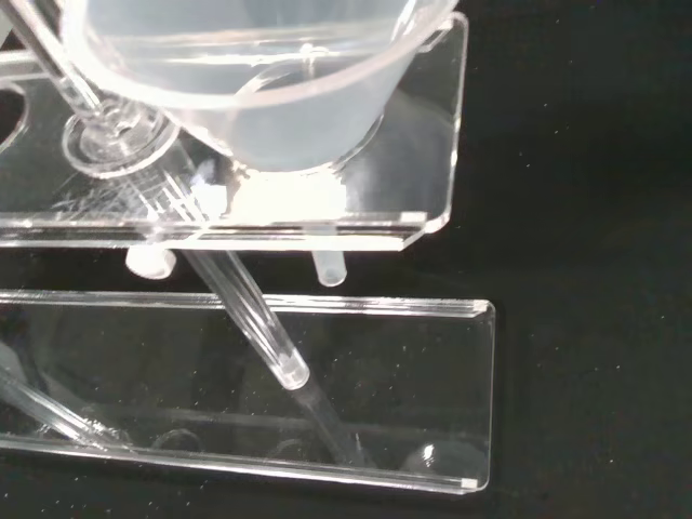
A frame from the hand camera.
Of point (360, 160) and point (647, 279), point (360, 160) is higher.
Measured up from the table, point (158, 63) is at 20.0 cm.
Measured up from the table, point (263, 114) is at 21.8 cm.
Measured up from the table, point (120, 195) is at 18.5 cm.
